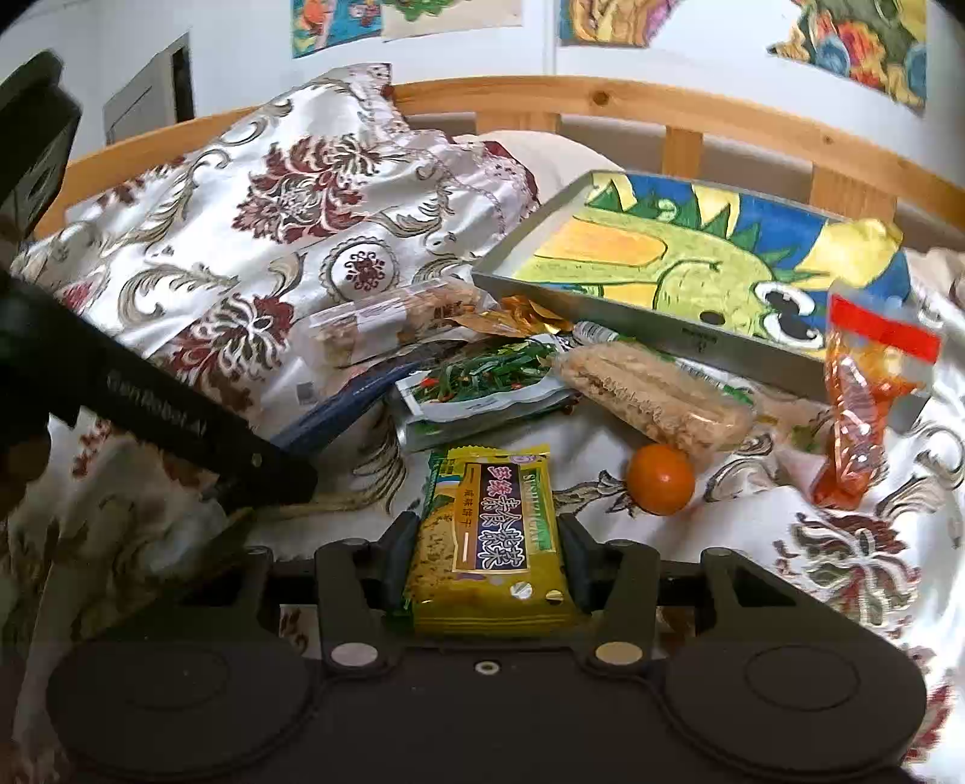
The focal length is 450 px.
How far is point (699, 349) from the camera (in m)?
0.266
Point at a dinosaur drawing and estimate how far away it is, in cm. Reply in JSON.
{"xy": [693, 286], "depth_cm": 33.2}
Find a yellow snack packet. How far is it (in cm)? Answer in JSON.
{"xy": [492, 536], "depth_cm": 12.4}
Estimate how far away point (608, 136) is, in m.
0.476
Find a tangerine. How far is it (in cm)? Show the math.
Position in the image: (660, 479)
Endpoints: (644, 511), (676, 448)
Size in pixels = sqrt((676 - 644)**2 + (511 - 448)**2) = 71 px
Actual size ~ 3.1 cm
Distance from the camera = focal length * actual size / size in pixels = 450 * 3.1 / 71 = 19.6 cm
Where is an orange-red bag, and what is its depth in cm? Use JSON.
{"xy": [862, 391], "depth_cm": 15.7}
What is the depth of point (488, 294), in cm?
32.8
